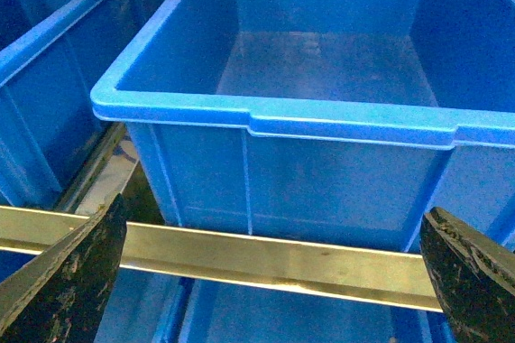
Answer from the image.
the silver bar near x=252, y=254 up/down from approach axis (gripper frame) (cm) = down by 18.6
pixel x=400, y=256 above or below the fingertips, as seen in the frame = below
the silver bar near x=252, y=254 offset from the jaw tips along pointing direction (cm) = 15.2
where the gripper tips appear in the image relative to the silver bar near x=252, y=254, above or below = above
